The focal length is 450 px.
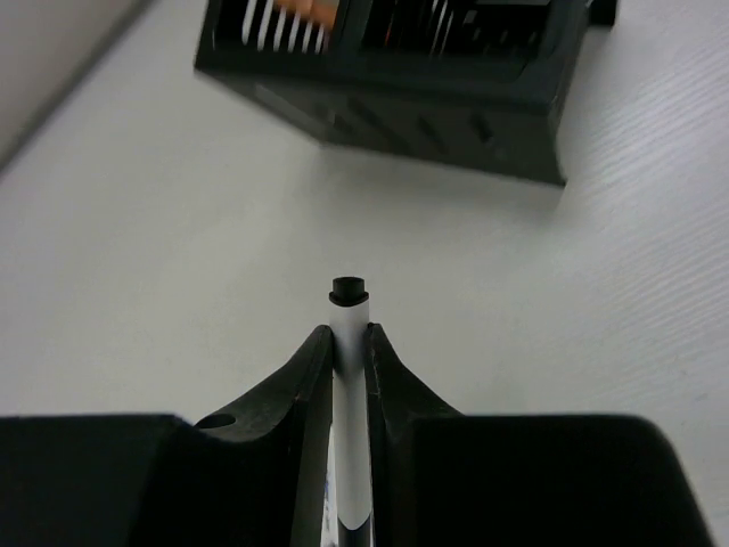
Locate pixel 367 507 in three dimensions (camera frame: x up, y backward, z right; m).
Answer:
(-0.085, -0.165, 0.000)

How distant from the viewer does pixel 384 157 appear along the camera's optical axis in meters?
0.330

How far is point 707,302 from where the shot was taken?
0.793ft

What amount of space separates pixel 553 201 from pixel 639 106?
7.1cm

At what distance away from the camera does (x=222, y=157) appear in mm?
401

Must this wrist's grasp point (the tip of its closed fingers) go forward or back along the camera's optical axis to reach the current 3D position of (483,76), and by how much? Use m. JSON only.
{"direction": "forward", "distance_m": 0.022}

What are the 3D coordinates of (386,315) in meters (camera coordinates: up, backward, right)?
(-0.027, -0.323, 0.014)

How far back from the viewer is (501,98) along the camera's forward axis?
0.169 metres

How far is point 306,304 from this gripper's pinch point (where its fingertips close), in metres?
0.208

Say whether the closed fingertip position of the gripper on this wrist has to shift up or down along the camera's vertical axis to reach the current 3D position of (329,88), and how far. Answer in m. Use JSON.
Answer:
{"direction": "up", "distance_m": 0.106}

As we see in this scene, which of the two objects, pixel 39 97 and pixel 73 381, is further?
pixel 39 97

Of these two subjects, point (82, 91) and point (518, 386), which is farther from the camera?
point (82, 91)

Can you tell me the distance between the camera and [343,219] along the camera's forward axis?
0.343 metres

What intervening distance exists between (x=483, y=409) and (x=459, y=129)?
0.577 ft

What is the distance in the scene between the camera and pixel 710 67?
24.7 centimetres

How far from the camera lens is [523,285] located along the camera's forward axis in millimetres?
284

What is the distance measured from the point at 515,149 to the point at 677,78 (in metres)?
0.118

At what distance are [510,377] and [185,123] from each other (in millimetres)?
365

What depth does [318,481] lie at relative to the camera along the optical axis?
0.319ft

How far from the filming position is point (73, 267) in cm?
48.8

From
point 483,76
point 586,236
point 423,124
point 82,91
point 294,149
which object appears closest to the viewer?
point 483,76

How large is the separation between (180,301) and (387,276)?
8.20 inches

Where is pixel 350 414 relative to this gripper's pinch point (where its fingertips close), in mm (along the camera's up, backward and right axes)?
(-27, -2, 0)

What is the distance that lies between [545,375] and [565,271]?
0.065 metres

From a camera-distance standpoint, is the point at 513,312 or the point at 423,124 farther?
the point at 513,312

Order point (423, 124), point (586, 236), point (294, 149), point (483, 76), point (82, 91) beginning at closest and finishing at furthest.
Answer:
point (483, 76) < point (423, 124) < point (586, 236) < point (294, 149) < point (82, 91)

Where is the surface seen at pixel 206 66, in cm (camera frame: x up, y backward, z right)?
(11.1, -23.6, -8.4)
